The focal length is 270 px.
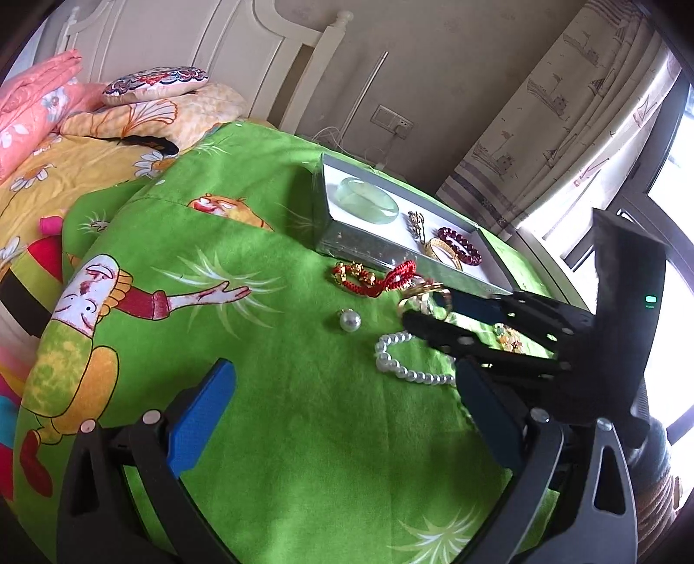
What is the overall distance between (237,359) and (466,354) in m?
0.120

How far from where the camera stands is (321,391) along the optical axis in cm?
13.7

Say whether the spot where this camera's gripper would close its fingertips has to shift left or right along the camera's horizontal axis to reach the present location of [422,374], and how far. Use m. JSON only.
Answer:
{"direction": "right", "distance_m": 0.052}

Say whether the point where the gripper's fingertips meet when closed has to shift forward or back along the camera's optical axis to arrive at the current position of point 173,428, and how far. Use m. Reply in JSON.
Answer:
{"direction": "back", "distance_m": 0.072}

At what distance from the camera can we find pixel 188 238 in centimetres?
16.0

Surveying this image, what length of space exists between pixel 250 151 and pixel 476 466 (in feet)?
1.307

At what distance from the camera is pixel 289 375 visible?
0.135 metres

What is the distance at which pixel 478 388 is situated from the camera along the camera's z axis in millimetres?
89

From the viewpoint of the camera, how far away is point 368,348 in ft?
0.568

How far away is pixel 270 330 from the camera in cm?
14.8

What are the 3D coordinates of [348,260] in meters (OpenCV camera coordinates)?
(0.002, -0.021, 0.223)

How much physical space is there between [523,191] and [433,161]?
19.22 inches

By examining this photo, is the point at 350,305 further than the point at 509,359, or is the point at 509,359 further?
the point at 350,305

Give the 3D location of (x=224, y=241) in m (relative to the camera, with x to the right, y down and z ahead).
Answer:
(-0.086, -0.031, 0.174)

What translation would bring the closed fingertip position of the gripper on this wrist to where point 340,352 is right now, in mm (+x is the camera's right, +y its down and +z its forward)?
(-3, 6, 30)

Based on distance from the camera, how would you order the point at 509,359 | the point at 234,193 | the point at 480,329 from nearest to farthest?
1. the point at 509,359
2. the point at 234,193
3. the point at 480,329

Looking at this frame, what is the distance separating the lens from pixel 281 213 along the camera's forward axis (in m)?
0.228

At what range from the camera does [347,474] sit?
0.109 meters

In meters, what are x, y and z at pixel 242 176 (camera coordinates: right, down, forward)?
(-0.107, -0.113, 0.246)

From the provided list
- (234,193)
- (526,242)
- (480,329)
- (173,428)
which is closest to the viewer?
(173,428)

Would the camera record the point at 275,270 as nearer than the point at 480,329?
Yes

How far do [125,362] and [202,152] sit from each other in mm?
249

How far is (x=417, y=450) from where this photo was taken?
0.133 m

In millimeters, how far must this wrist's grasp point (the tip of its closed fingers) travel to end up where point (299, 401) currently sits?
34

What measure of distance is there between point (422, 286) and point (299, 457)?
5.77 inches

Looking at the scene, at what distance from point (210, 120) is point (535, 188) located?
0.978m
